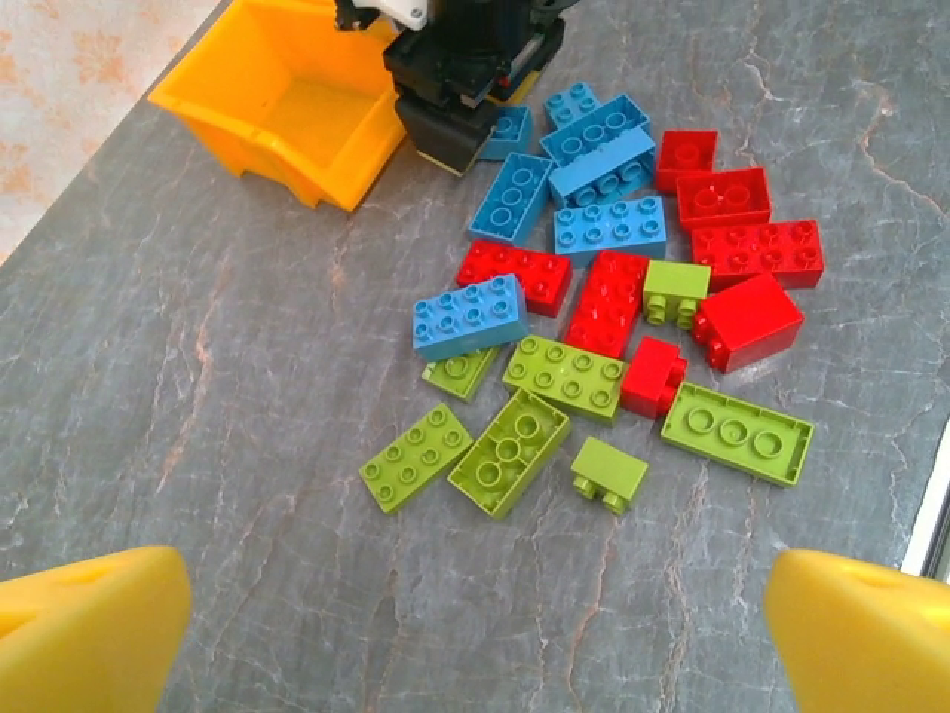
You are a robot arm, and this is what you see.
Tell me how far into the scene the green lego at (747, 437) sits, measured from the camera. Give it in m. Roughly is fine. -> 0.28 m.
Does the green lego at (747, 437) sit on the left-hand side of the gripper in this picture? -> No.
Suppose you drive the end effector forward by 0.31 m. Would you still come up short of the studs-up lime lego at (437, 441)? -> No.
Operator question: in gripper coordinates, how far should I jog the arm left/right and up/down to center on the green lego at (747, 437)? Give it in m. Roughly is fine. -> Right: 0.13 m and down: 0.09 m.
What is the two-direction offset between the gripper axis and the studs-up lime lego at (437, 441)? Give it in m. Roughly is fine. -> Left: 0.02 m and down: 0.11 m.
